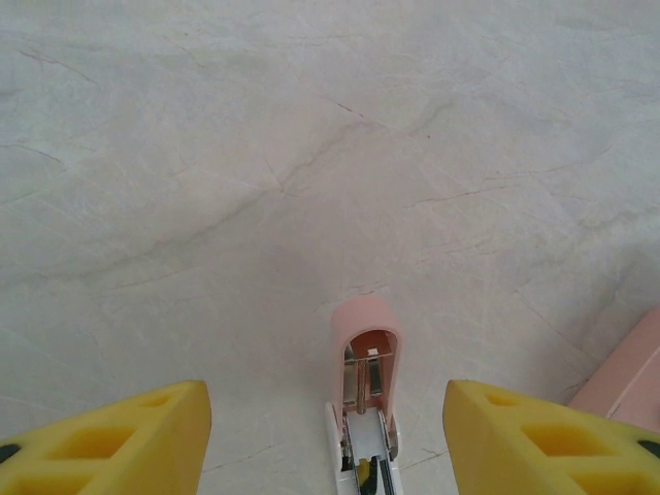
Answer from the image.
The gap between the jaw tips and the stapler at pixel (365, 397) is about 6.9 cm.
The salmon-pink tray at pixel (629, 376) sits 16.0 cm from the camera.
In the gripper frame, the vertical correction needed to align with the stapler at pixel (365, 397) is 4.8 cm down.
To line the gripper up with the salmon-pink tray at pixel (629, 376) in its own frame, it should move 12.1 cm right and 4.4 cm down.
